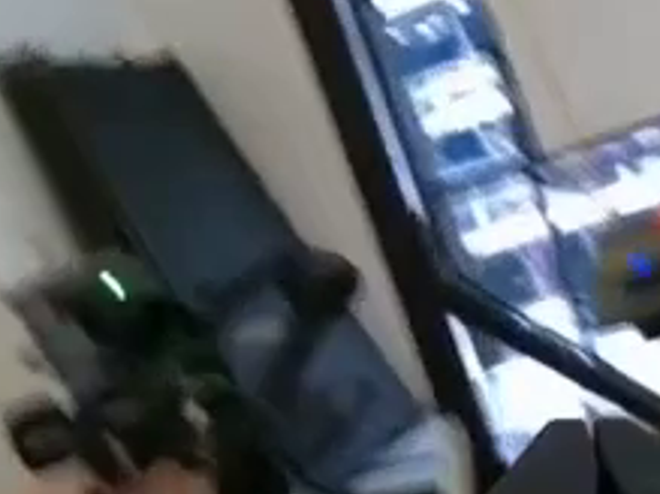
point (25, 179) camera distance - 3.43 m
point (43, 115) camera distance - 3.44 m
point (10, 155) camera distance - 3.42 m
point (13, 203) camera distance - 3.37 m
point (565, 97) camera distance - 3.61 m
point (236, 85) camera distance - 3.91 m
